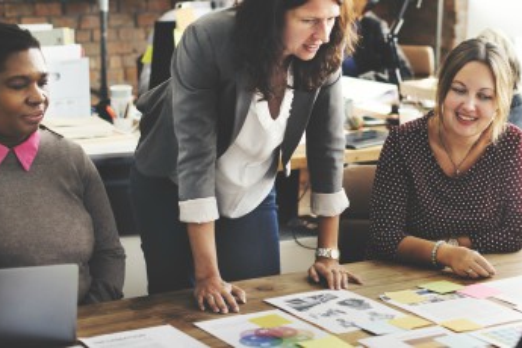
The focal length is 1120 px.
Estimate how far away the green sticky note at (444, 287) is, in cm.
230.3
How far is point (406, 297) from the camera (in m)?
2.22
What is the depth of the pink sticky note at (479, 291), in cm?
227.5
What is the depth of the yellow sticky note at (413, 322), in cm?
206.2
